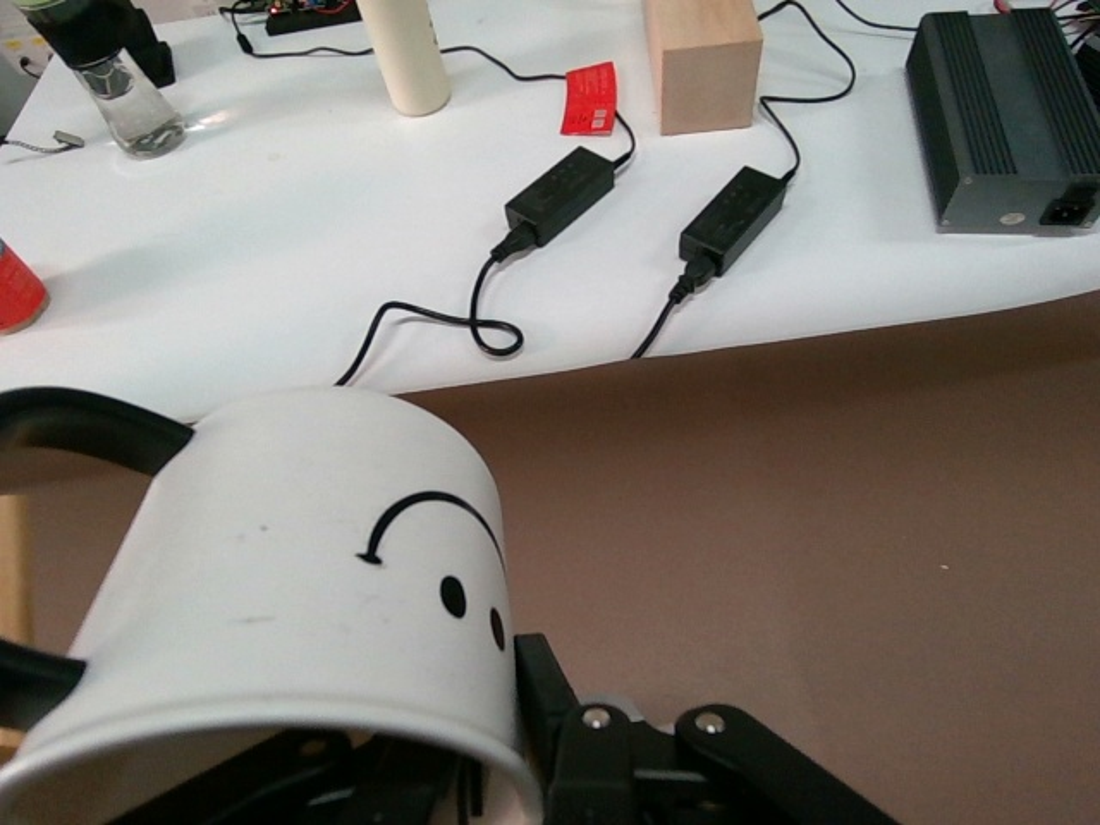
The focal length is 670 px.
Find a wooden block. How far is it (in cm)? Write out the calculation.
Position in the image: (705, 42)
Opposite edges: (652, 67), (758, 67)
Span in pixels = 758 - 652 = 106 px
Actual span ≈ 10.1 cm
Depth = focal length * actual span / span in pixels = 670 * 10.1 / 106 = 63.8 cm
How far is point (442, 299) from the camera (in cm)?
59.6
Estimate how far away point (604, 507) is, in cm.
47.1
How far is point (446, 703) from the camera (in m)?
0.111
